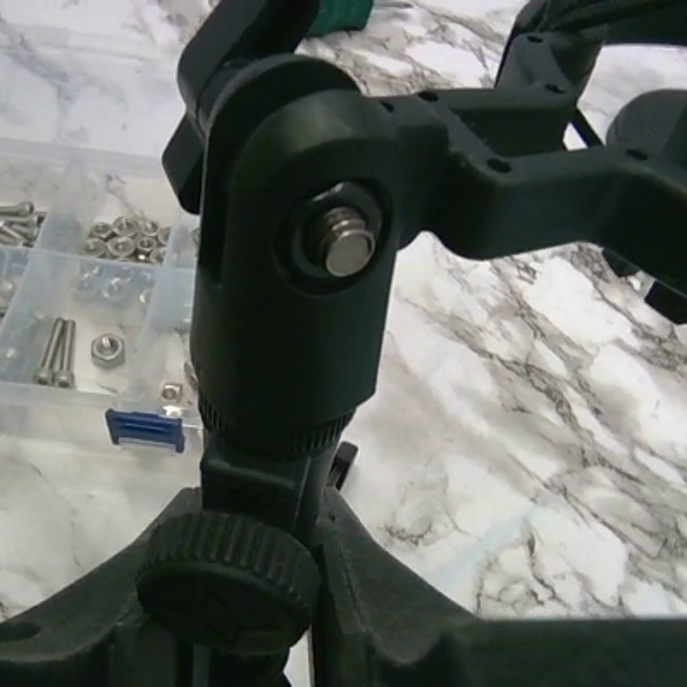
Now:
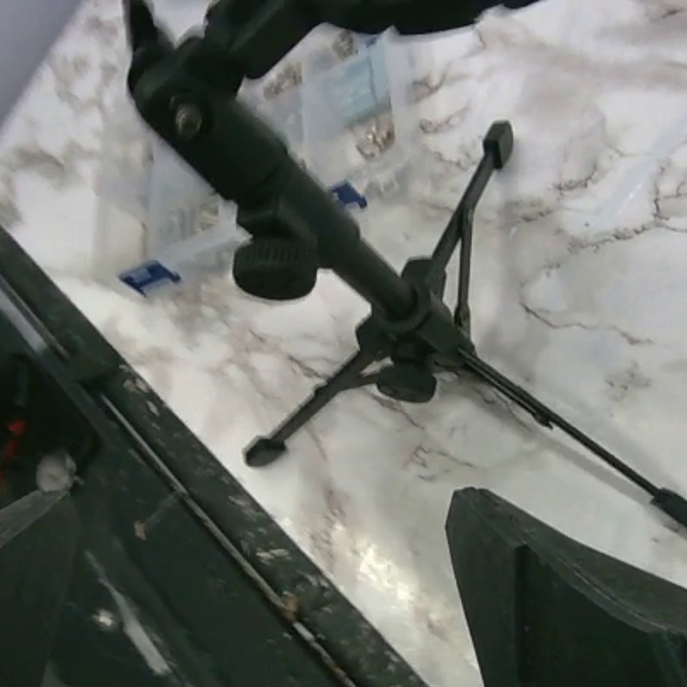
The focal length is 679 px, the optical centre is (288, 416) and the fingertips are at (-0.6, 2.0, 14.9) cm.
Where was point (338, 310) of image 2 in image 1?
[82, 551]
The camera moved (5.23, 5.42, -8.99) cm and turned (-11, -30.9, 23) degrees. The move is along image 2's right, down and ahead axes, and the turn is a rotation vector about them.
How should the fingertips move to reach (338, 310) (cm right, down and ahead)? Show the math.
Same point in image 1: (82, 551)
Lens distortion: small
Corrected for the turn = (82, 551) rotated by (11, 30.9, -23) degrees = (491, 414)
Shift in x = 491 - 338 = 153 px
Pixels from centre = 491 - 288 = 203 px
Depth = (focal length * move right - pixels from centre * move ahead) / shift = (679 * 5.23 - 203 * (-8.99)) / 153 = (3551.17 - (-1824.97)) / 153 = 5376.14 / 153 = 35.1 cm
Right of the camera = (x - centre x) * depth / focal length = (338 - 288) * 35.1 / 679 = 2.6 cm
Down from the camera = (y - centre y) * depth / focal length = (310 - 416) * 35.1 / 679 = -5.5 cm
From the fingertips = (right, down, depth) - fingertips = (2.6, -5.5, 35.1) - (-0.6, 2.0, 14.9) = (3.2, -7.5, 20.2) cm
Between the fingers? no
